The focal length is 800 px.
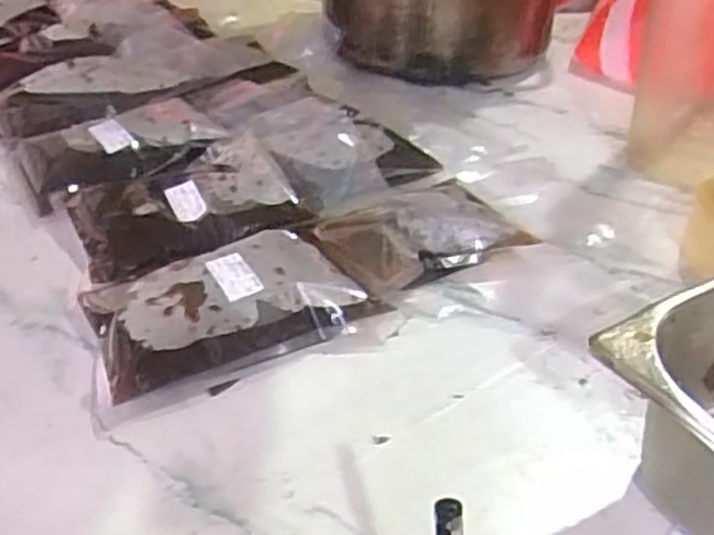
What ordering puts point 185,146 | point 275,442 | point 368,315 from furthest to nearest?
point 185,146 > point 368,315 > point 275,442

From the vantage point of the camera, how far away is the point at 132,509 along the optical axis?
1.429ft

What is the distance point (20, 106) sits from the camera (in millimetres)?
823

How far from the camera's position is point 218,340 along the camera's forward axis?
1.728ft

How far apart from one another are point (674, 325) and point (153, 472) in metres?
0.302

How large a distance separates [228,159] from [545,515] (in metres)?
0.422

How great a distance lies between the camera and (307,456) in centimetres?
46.7

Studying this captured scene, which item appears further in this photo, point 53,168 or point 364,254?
point 53,168

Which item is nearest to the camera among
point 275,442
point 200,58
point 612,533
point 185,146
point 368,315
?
point 612,533

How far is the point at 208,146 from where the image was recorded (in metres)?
0.723

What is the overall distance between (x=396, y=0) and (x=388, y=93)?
10.3 cm

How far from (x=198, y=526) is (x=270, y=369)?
12.2 centimetres

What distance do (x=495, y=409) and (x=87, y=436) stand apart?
252 millimetres

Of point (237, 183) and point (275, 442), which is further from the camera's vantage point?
point (237, 183)

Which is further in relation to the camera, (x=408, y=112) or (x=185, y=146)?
(x=408, y=112)

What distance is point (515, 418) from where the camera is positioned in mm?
498

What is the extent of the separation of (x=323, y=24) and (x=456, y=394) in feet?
1.917

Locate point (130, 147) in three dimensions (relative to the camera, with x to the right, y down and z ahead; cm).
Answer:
(-20.5, -10.8, 71.8)

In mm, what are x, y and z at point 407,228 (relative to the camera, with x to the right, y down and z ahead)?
(38, -30, 601)

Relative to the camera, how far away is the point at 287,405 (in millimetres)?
501

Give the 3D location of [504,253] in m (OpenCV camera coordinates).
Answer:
(0.118, -0.011, 0.638)

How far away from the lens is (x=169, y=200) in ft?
2.217

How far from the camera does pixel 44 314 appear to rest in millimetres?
574
